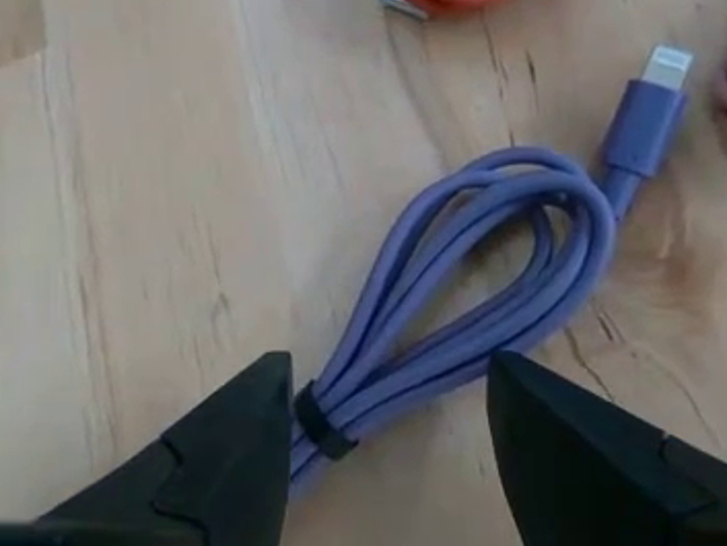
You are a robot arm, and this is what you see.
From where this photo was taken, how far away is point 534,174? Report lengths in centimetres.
Approximately 11.7 cm
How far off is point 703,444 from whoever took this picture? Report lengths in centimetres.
Approximately 11.0 cm
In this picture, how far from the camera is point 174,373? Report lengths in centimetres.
Approximately 13.7 cm
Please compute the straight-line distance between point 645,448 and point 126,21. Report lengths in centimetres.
Approximately 15.0 cm
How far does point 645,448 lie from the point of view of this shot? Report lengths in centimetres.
Approximately 7.3 cm
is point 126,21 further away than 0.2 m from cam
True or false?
False
